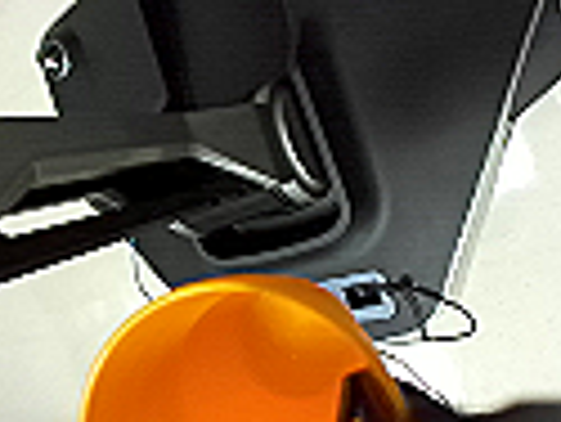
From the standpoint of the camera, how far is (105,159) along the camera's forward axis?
23.1cm

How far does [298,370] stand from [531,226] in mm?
599

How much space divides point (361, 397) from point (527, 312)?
0.684 m

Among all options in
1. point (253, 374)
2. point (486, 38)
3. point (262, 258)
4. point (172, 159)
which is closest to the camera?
point (253, 374)

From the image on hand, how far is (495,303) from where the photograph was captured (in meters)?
0.682

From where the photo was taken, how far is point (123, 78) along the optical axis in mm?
569

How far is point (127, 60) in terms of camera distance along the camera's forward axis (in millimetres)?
559

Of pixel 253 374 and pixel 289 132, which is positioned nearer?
pixel 253 374

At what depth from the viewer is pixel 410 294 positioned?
397 mm

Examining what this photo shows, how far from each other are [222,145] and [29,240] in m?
0.145

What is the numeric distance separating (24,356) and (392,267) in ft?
4.721

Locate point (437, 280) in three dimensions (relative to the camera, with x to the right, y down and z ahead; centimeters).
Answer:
(15.4, 6.9, 38.7)

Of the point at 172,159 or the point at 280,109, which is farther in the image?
the point at 280,109

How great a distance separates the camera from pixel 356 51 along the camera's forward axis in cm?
39.4

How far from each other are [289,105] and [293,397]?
273 millimetres

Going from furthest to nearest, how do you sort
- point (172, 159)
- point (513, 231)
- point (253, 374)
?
point (513, 231), point (172, 159), point (253, 374)

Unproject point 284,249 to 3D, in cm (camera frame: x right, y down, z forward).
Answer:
(0.5, 4.1, 43.3)

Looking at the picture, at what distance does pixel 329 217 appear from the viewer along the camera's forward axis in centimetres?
45.1

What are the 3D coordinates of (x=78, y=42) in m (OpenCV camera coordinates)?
(-0.285, -0.240, 0.599)

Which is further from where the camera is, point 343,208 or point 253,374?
point 343,208

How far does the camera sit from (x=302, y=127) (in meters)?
0.388

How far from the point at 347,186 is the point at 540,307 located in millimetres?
486

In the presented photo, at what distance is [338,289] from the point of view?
1.440 ft
